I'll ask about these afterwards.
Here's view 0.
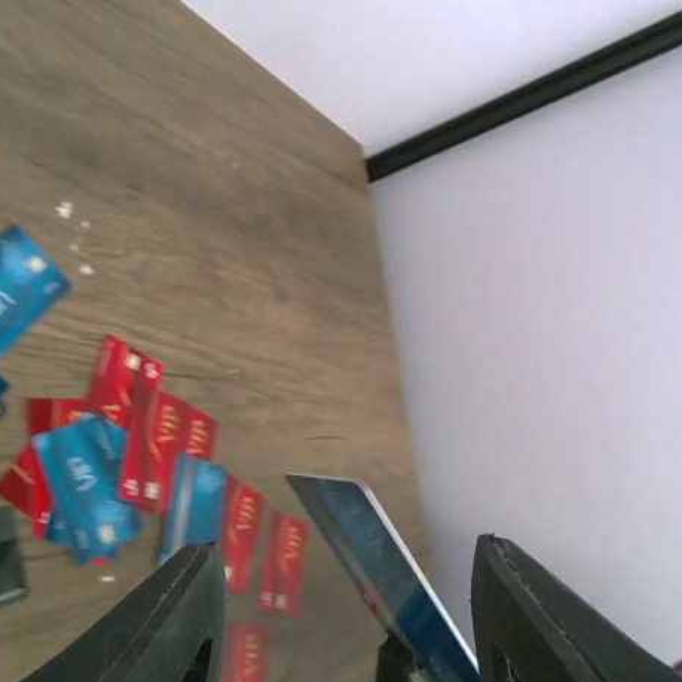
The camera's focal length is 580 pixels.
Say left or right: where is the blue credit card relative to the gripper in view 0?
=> Left.
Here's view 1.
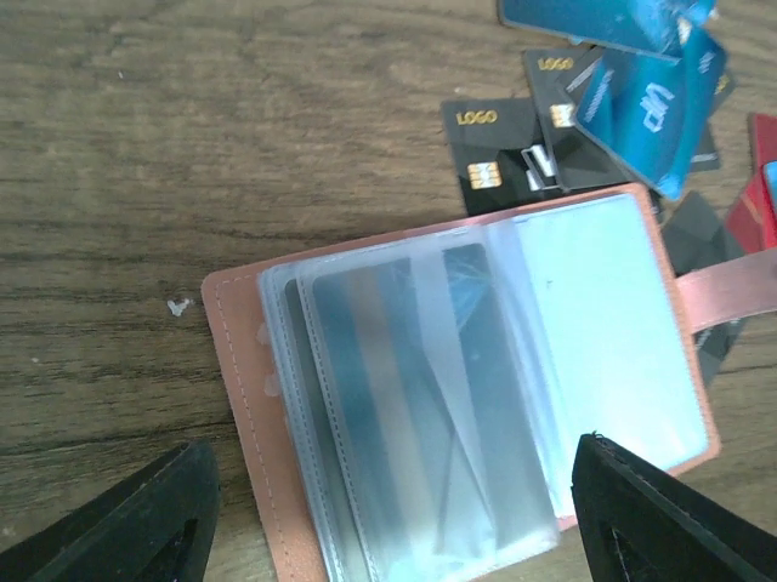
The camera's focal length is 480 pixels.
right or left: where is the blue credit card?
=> Right.
